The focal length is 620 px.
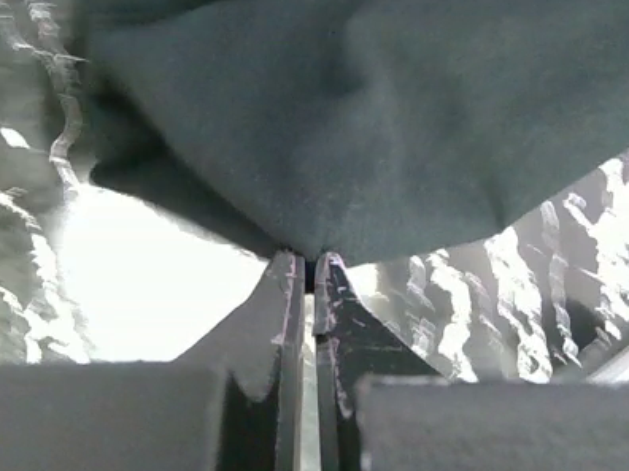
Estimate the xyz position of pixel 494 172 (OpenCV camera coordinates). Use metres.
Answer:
(0.064, -0.023, 0.219)

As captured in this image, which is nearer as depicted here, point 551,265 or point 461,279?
point 461,279

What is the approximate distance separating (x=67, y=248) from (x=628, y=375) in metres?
0.438

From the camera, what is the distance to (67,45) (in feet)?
0.948

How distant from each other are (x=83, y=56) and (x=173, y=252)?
0.355 ft

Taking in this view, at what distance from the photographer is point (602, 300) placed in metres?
0.494

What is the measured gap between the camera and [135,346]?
32.4cm

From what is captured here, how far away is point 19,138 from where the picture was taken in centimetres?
28.5

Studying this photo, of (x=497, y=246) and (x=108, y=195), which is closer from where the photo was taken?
(x=108, y=195)

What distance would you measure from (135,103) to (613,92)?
20.1cm

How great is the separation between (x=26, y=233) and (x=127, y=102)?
78 mm

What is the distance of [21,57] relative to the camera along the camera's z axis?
0.281 m

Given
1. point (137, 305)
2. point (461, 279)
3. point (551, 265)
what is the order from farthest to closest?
point (551, 265), point (461, 279), point (137, 305)

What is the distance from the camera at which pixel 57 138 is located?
293mm

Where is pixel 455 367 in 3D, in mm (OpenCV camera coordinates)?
(96, 89, 429)

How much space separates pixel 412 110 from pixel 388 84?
0.50 inches

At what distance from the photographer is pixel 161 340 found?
33.0 centimetres

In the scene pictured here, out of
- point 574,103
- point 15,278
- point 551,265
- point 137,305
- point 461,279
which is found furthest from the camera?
point 551,265

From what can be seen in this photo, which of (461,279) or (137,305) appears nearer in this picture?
(137,305)

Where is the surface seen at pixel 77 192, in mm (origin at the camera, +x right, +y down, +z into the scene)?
(-115, -21, 300)

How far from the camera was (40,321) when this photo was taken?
30.1 cm

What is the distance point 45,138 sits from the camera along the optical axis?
0.290 m

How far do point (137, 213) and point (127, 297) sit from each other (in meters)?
0.043
